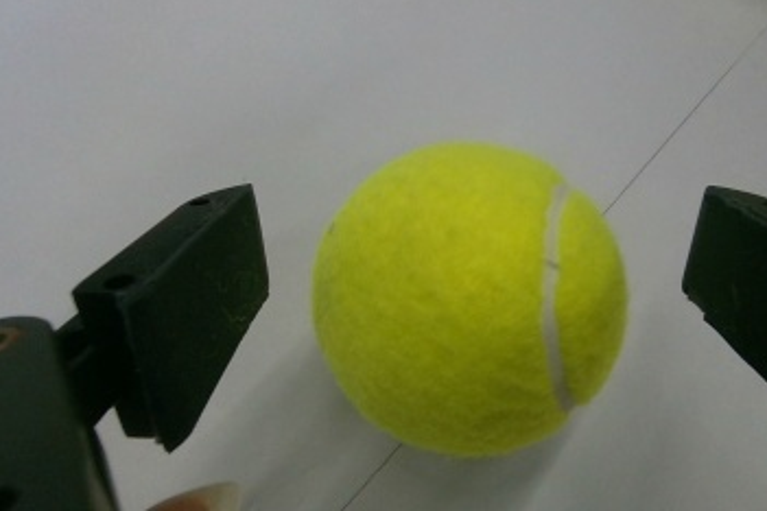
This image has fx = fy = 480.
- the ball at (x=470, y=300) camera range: 2.9 in
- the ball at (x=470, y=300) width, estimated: 2.2 in
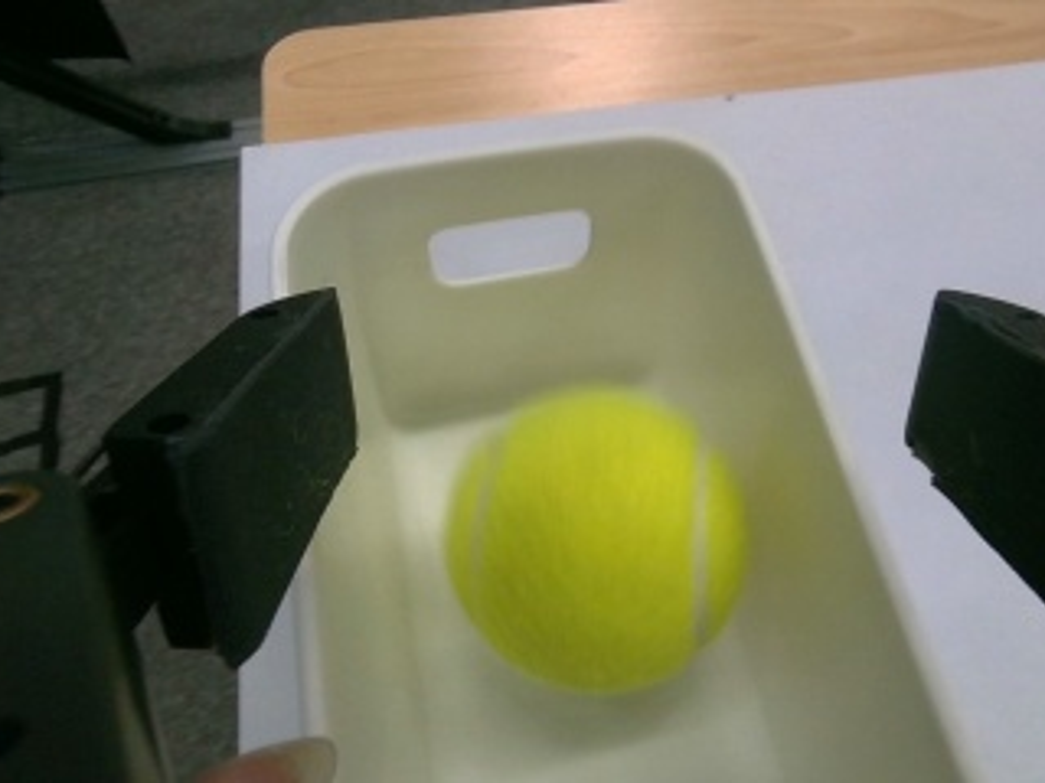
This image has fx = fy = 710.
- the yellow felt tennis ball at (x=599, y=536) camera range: 5.9 in
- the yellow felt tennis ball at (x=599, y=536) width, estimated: 2.7 in
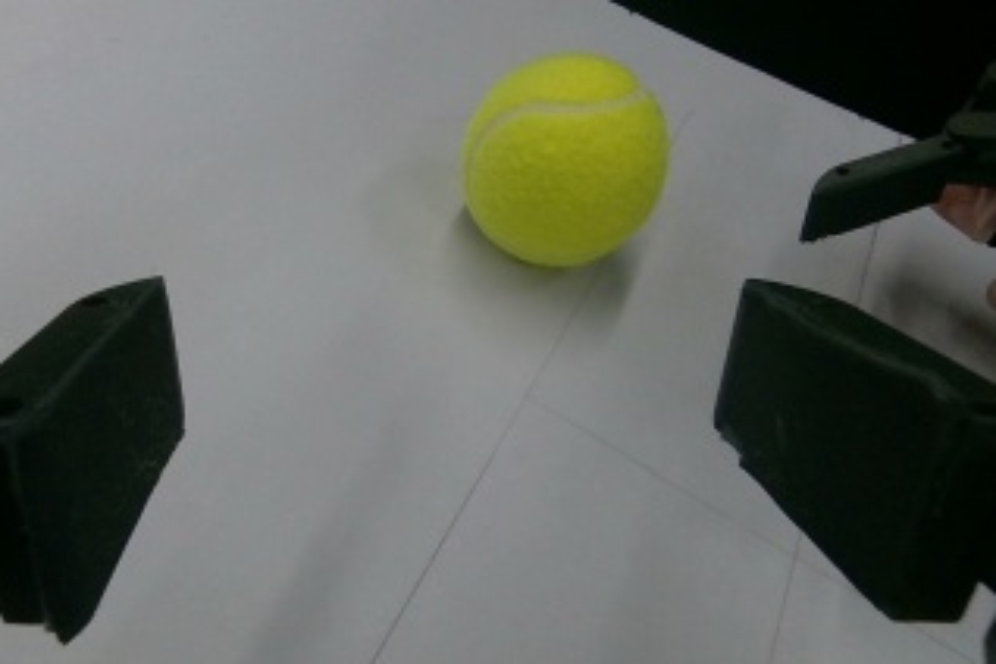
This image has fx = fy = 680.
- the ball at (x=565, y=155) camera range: 7.7 in
